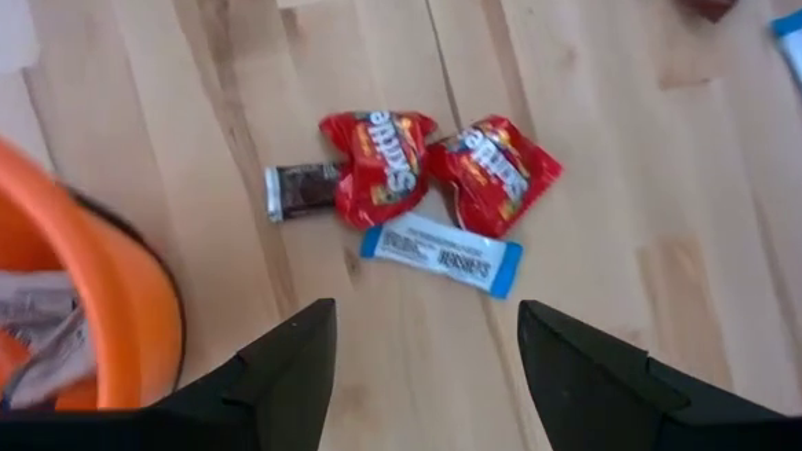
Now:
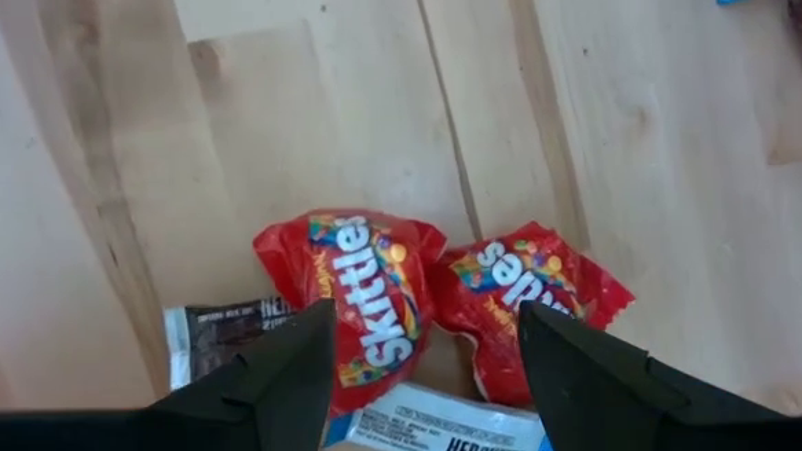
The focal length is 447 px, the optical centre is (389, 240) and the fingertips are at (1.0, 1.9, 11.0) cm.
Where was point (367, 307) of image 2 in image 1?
[388, 153]
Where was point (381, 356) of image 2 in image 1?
[397, 184]
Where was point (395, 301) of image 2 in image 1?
[405, 149]
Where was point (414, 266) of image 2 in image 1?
[416, 130]
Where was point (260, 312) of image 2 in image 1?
[323, 170]
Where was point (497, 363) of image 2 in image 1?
[470, 202]
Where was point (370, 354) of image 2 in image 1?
[390, 181]
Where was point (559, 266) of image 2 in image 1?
[508, 136]
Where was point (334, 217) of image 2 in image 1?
[369, 109]
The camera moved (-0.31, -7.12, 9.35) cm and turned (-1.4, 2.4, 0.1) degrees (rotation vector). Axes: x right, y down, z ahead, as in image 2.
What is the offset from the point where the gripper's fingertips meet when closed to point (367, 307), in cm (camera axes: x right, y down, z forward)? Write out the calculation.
Match in image 1: (388, 153)
Lens distortion: small
With the camera's turn undone = (388, 153) rotated by (1.4, -2.4, -0.1) degrees = (369, 142)
Disparity in y = 142 - 307 = -165 px
Pixels from centre = 142 - 240 = -98 px
Depth = (focal length * move down - pixels from centre * move ahead) / disparity = (447 * (-7.12) - (-98) * 9.35) / (-165) = (-3182.64 - (-916.3)) / (-165) = -2266.34 / (-165) = 13.7 cm
Right of the camera = (x - centre x) * depth / focal length = (367 - 389) * 13.7 / 447 = -0.7 cm
Down from the camera = (y - centre y) * depth / focal length = (307 - 240) * 13.7 / 447 = 2.1 cm
Offset = (right, down, depth) - fingertips = (-0.7, 2.1, 13.7) - (1.0, 1.9, 11.0) = (-1.7, 0.2, 2.7) cm
Would the fingertips close on that exact spot? no
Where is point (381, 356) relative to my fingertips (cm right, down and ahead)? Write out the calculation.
Match in image 1: (397, 184)
Lens distortion: small
With the camera's turn undone = (397, 184) rotated by (1.4, -2.4, -0.1) degrees = (378, 173)
Disparity in y = 173 - 356 = -183 px
Pixels from centre = 173 - 240 = -67 px
Depth = (focal length * move down - pixels from centre * move ahead) / disparity = (447 * (-7.12) - (-67) * 9.35) / (-183) = (-3182.64 - (-626.45)) / (-183) = -2556.19 / (-183) = 14.0 cm
Right of the camera = (x - centre x) * depth / focal length = (381 - 389) * 14.0 / 447 = -0.3 cm
Down from the camera = (y - centre y) * depth / focal length = (356 - 240) * 14.0 / 447 = 3.6 cm
Offset = (right, down, depth) - fingertips = (-0.3, 3.6, 14.0) - (1.0, 1.9, 11.0) = (-1.3, 1.7, 3.0) cm
Would the fingertips close on that exact spot? no
